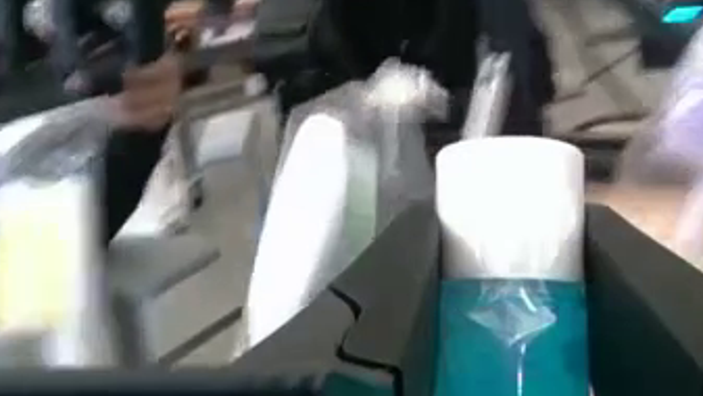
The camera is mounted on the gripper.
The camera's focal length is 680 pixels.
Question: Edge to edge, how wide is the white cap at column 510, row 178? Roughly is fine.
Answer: About 21 mm.

